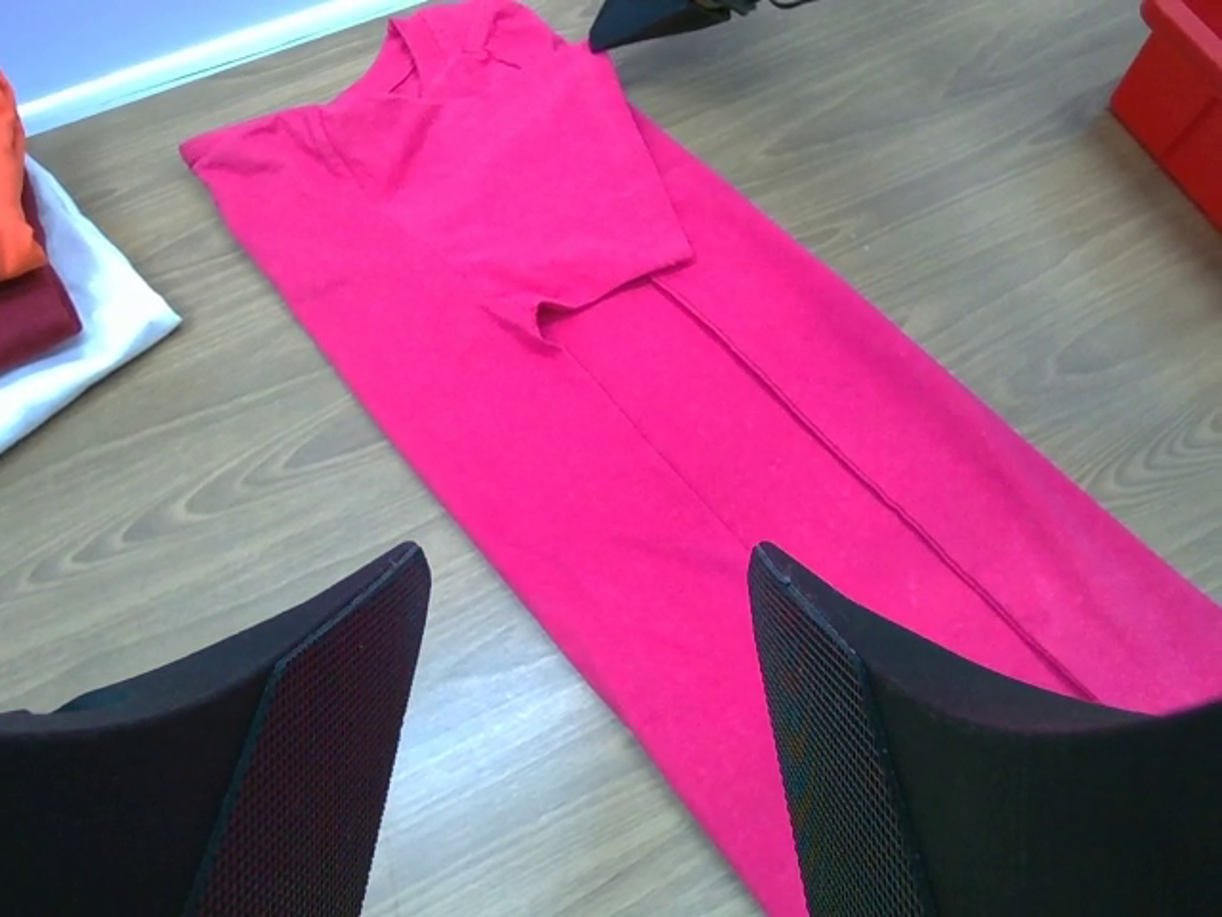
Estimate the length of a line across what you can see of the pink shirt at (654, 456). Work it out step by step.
Real size ≈ 25.7 cm
Edge pixels: (504, 577), (858, 295)
Apparent size = √((858 − 504)² + (577 − 295)²) = 453 px
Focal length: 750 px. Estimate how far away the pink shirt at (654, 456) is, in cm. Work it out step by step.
Distance = focal length × real size / apparent size = 750 × 25.7 / 453 = 42.5 cm
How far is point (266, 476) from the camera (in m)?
0.412
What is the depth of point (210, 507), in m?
0.407
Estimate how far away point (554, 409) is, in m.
0.413
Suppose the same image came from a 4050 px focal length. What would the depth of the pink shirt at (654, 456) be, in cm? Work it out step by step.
Distance = focal length × real size / apparent size = 4050 × 25.7 / 453 = 229.8 cm
